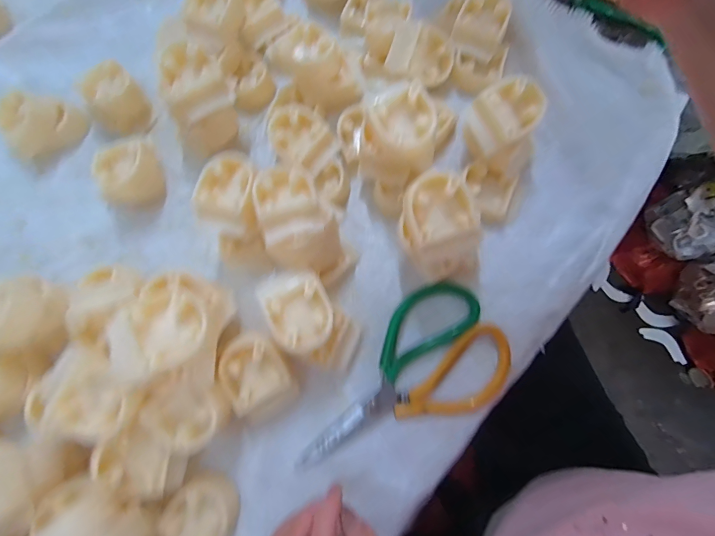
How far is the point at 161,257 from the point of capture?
326 mm

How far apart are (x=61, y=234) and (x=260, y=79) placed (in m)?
0.24

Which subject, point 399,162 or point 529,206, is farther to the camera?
point 529,206

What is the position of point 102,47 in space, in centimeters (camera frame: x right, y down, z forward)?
(-27.5, -23.8, 38.2)

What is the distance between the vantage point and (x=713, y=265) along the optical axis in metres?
0.86

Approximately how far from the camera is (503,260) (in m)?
0.32

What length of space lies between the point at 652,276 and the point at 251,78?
1127 millimetres

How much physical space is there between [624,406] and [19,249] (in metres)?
1.28

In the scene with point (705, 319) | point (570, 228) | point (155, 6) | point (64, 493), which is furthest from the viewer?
point (705, 319)

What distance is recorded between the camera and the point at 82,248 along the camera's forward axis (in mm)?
335

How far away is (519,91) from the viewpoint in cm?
28.7

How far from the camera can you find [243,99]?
0.35 meters

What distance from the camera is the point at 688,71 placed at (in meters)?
0.19

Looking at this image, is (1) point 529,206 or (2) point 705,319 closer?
(1) point 529,206

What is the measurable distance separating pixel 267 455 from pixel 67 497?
0.447 ft

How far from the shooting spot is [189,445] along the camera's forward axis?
0.823ft

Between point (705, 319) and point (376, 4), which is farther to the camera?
point (705, 319)

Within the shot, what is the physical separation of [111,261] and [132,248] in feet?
0.07

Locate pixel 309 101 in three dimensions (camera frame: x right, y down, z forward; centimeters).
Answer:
(-4.5, -15.9, 33.8)

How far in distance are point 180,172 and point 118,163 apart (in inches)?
2.05

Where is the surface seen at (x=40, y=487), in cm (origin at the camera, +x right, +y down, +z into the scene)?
(-22.6, 15.7, 25.3)

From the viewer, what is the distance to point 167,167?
1.159ft

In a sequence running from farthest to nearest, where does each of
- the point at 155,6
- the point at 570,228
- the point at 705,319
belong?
1. the point at 705,319
2. the point at 155,6
3. the point at 570,228
